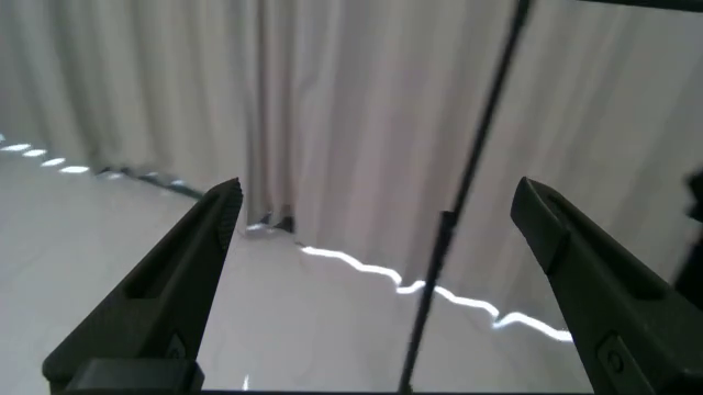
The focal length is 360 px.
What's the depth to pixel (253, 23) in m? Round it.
It's about 1.4 m away.
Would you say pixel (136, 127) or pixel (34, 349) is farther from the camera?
Probably pixel (136, 127).
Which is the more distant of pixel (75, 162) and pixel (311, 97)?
Pixel (75, 162) is the more distant one.
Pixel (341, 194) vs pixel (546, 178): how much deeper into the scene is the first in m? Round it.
Around 0.4 m, I think.
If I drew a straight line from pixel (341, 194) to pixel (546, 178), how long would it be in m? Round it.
Roughly 0.8 m.
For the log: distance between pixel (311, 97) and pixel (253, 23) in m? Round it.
It's about 0.4 m.
